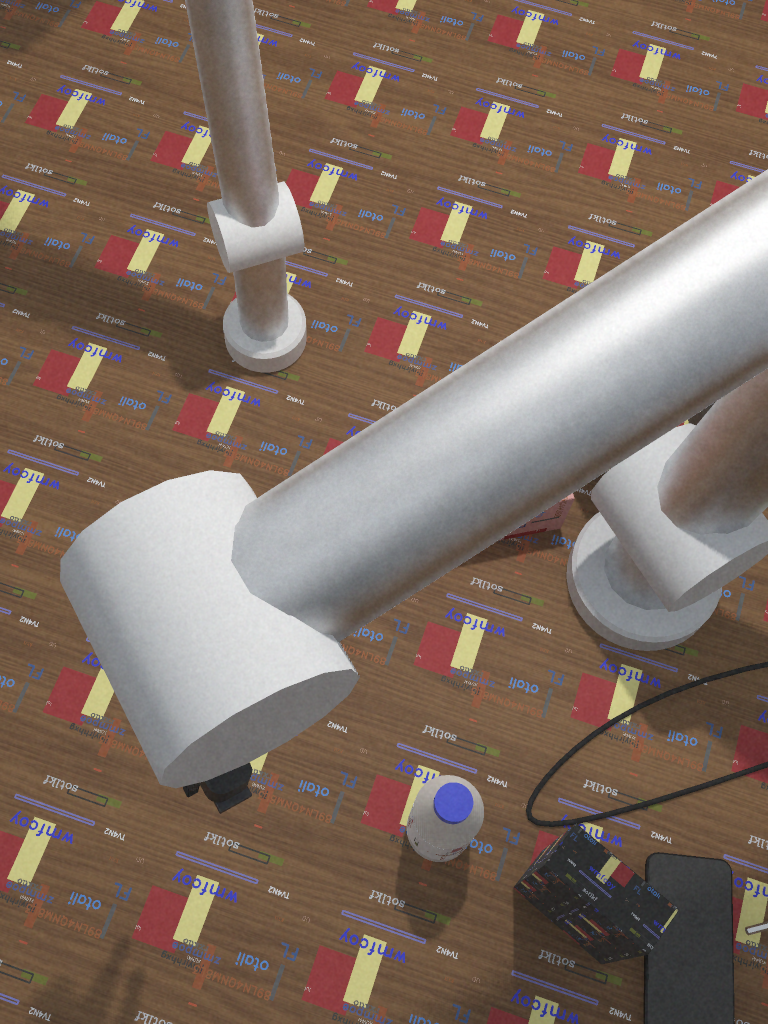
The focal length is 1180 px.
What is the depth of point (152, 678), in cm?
54.1
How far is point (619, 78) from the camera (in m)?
1.385
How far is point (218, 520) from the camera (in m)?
0.566
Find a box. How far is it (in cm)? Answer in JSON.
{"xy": [596, 898], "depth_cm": 86.2}
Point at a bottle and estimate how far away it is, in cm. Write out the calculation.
Pixel: (444, 818)
Edges: (414, 803), (476, 834)
Size in the image = √((476 - 414)² + (834 - 803)²) = 69 px
Real size ≈ 5.5 cm
Distance = focal length · real size / size in the image = 1180 · 5.5 / 69 = 94.1 cm
